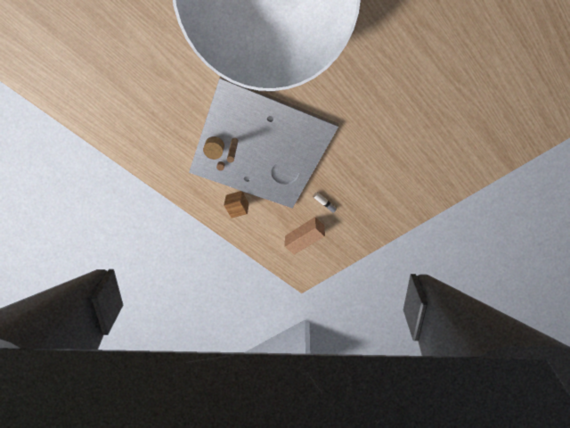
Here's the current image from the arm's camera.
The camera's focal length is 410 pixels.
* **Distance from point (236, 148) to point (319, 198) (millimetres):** 156 mm
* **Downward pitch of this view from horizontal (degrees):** 50 deg
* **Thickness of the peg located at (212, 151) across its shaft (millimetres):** 27 mm
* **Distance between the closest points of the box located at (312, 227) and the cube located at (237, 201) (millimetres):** 90 mm
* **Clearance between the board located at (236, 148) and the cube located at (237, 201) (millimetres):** 6 mm
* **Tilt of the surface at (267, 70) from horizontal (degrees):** 63 deg
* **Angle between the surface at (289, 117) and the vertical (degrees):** 90 deg
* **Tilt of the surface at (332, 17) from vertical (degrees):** 35 deg
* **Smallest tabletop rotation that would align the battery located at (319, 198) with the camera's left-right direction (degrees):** 44 deg
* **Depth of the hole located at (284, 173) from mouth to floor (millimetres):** 4 mm
